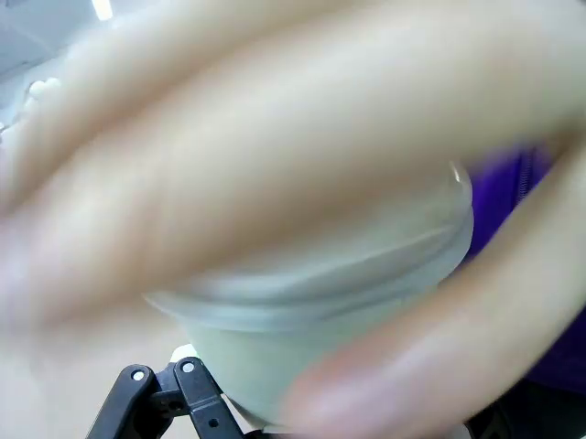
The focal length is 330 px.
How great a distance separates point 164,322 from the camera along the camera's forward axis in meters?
0.343

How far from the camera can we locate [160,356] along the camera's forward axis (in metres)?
0.295

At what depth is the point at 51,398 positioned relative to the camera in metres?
0.246

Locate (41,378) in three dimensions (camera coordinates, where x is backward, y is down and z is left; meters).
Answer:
(-0.271, 0.170, 0.282)

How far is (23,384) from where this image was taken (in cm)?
25.9

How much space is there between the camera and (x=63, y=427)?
0.704ft

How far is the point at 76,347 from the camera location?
0.315m

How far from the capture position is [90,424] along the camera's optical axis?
0.221 m

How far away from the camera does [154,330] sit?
1.087ft

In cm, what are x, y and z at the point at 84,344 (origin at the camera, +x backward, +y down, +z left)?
(-32.0, 13.7, 24.3)

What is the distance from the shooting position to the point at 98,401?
0.805 ft

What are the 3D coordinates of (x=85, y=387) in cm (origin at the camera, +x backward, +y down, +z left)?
(-26.1, 16.0, 20.7)
